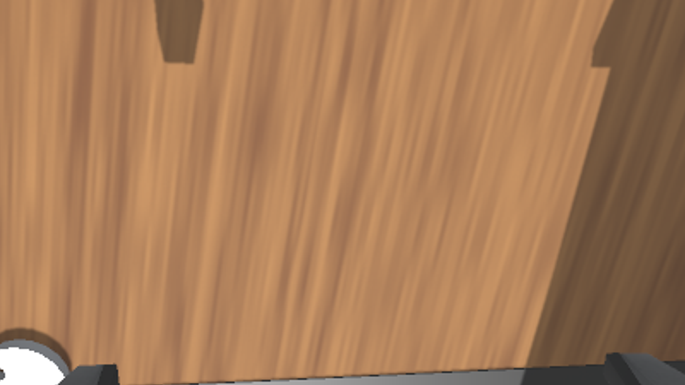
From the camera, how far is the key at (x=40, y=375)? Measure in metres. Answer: That's 0.176 metres.
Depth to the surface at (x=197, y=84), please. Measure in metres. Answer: It's roughly 0.153 metres from the lens.
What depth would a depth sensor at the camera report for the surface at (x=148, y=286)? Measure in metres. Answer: Its depth is about 0.172 metres.
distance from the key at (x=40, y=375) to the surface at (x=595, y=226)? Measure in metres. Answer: 0.128 metres or so.
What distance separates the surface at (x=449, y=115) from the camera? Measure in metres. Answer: 0.158 metres.
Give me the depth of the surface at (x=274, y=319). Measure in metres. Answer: 0.176 metres or so.
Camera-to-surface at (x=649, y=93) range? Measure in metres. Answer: Approximately 0.157 metres.
